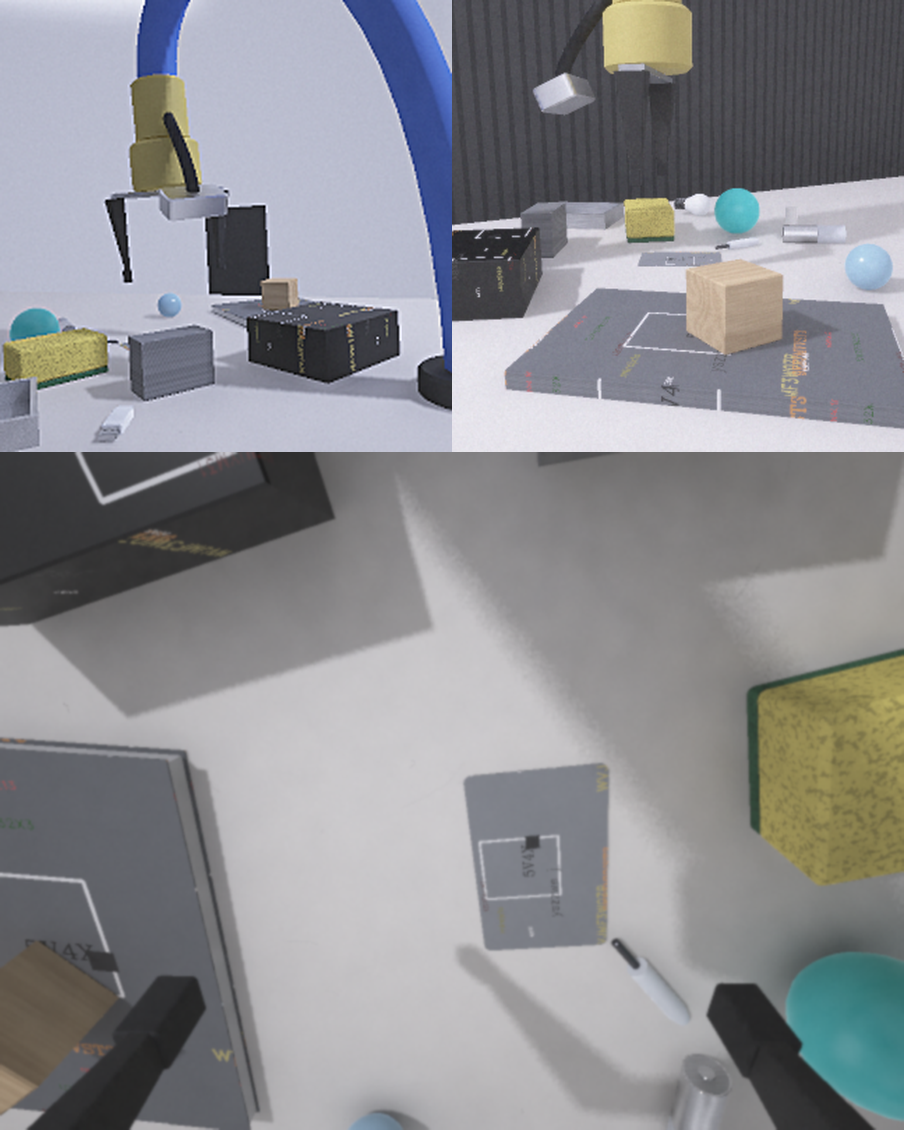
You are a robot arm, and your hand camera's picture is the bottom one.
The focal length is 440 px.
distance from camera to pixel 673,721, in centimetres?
15.6 centimetres.
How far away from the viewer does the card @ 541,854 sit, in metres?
0.180 metres.
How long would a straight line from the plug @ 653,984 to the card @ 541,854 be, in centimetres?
7.9 centimetres.
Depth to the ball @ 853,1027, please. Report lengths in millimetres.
155 millimetres.
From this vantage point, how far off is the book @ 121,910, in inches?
7.5 inches.
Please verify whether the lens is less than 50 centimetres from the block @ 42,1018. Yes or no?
Yes.
